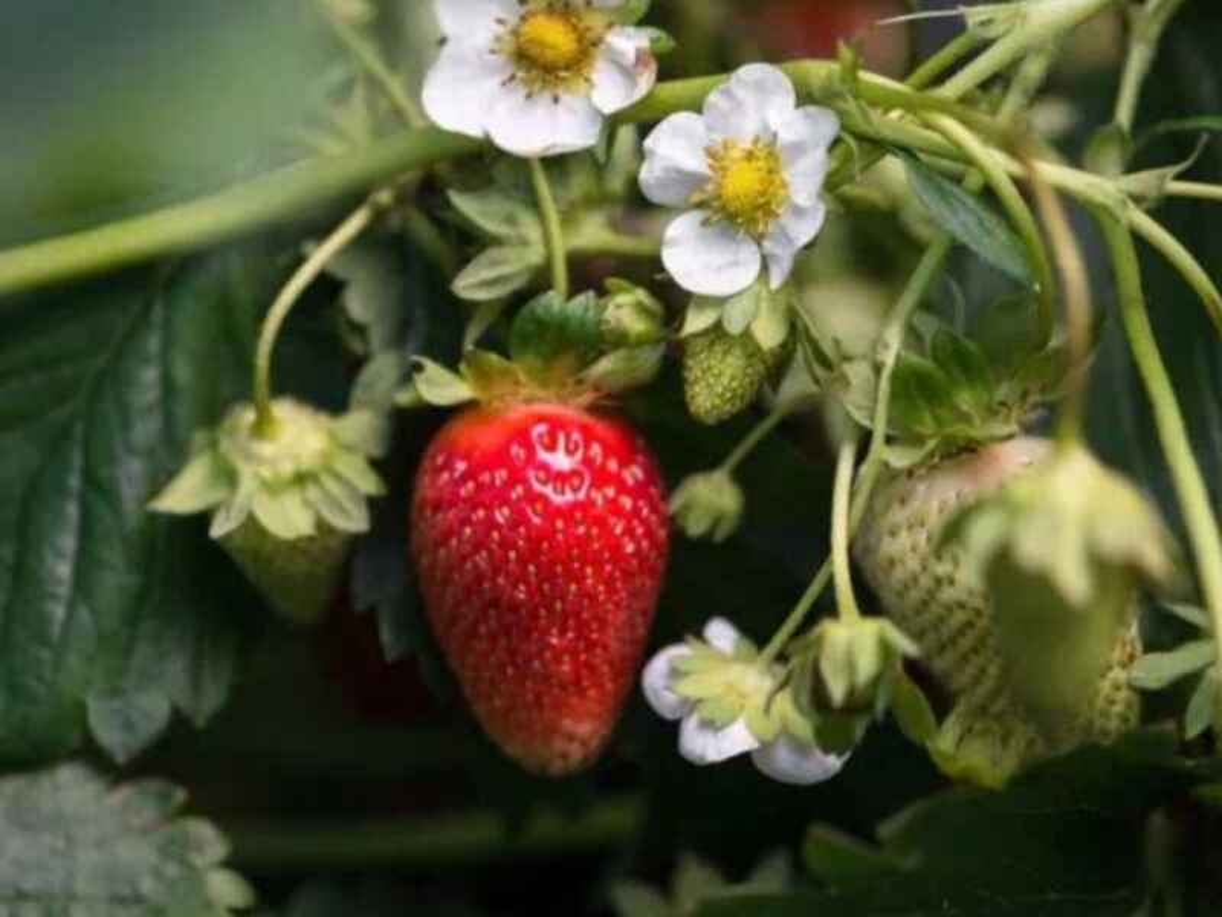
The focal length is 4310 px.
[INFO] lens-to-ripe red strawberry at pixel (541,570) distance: 20.0 inches
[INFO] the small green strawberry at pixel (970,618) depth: 19.4 inches
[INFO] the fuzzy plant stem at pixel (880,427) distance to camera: 19.2 inches
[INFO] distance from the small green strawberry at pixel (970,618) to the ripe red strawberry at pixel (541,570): 2.0 inches
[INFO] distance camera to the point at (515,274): 20.3 inches
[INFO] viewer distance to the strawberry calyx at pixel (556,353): 20.0 inches
